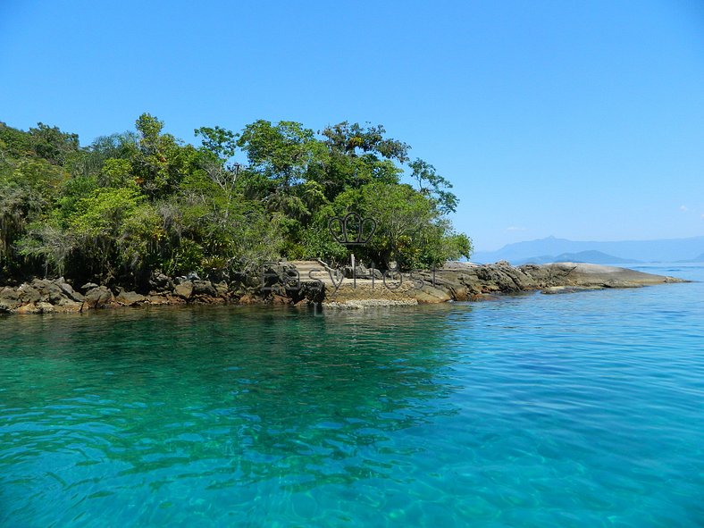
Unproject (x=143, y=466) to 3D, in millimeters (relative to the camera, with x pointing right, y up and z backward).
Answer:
(-2755, -2679, -5684)

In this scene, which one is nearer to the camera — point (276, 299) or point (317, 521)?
point (317, 521)

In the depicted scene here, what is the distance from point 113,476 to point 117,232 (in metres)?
23.0

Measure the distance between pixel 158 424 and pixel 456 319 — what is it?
14.8 m

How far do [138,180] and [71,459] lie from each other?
2828 centimetres

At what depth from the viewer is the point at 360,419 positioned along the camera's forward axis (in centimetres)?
725

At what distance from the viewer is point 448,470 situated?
548 centimetres

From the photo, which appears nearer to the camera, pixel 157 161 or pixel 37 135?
pixel 157 161

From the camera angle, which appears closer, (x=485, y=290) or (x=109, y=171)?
(x=109, y=171)

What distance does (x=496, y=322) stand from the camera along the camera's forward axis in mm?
18469

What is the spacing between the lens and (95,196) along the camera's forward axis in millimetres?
26797

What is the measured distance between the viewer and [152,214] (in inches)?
1008

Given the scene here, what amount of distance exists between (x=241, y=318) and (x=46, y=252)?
13348 millimetres

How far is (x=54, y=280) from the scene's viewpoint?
25.2 metres

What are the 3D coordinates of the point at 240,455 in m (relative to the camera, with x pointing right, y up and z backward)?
(-1.55, -2.67, -6.00)

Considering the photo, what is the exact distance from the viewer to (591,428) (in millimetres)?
6594

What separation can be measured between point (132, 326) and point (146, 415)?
11.9 metres

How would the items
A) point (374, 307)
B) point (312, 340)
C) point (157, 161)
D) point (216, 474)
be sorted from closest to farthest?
1. point (216, 474)
2. point (312, 340)
3. point (374, 307)
4. point (157, 161)

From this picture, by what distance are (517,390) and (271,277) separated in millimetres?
21979

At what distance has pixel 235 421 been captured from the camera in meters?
7.25

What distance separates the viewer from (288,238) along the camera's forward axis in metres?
34.3

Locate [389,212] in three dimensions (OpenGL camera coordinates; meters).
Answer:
(2.78, 3.80, -31.52)

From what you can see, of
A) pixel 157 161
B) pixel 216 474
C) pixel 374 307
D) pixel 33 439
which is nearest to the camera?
pixel 216 474
